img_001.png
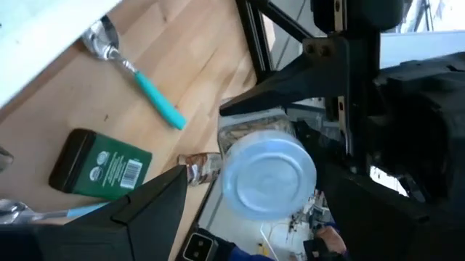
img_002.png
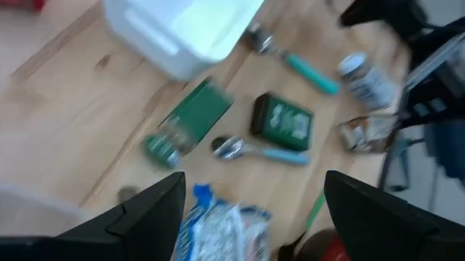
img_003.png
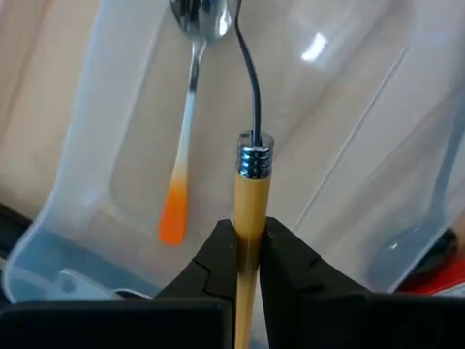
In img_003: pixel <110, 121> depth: 18 cm
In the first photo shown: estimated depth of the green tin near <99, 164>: 22 cm
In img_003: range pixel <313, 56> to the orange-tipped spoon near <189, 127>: 8 cm
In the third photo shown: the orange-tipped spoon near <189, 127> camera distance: 18 cm
